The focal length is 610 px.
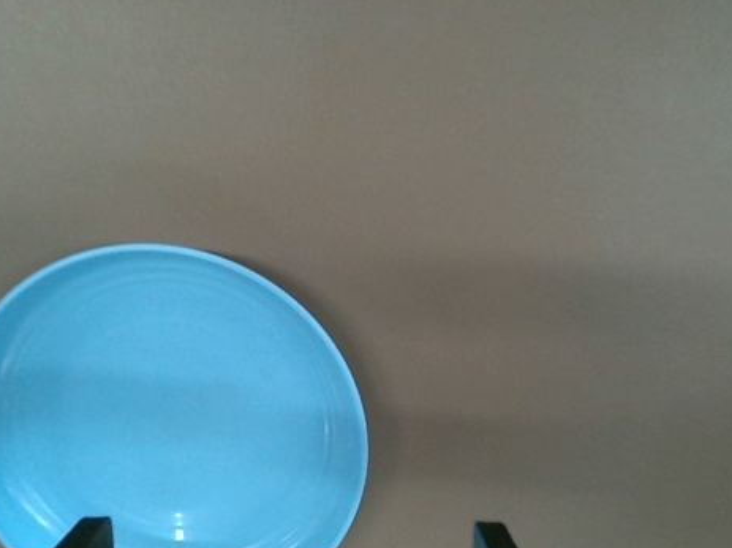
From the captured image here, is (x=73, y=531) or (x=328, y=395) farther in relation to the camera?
(x=328, y=395)

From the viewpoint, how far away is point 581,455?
1.042 feet

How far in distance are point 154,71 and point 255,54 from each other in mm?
46

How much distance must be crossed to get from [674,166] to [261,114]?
19.2 centimetres

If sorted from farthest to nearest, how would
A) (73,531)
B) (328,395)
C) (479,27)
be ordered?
(328,395) > (479,27) > (73,531)

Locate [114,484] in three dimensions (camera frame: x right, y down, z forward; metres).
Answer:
(-0.133, 0.111, 0.310)

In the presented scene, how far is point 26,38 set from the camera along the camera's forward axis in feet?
0.893

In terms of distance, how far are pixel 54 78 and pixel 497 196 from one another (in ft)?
0.688

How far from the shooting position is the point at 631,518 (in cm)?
32.5

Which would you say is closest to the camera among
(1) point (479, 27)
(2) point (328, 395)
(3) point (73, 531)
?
(3) point (73, 531)

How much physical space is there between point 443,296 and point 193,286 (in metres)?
0.120

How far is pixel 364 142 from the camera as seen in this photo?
285 mm

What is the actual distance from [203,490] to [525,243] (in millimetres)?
207

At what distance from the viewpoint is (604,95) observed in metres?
0.285

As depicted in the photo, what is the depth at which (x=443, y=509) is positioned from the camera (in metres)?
0.321

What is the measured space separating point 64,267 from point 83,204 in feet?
0.109

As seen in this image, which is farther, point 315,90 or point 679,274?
point 679,274

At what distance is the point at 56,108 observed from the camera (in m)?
0.278

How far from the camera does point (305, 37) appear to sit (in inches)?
10.88

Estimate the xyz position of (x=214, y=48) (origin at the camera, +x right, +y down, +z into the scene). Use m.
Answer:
(-0.068, -0.101, 0.276)

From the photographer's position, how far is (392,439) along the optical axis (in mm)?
313

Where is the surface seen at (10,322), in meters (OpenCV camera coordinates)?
(-0.170, 0.023, 0.282)

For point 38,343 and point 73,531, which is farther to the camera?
point 38,343
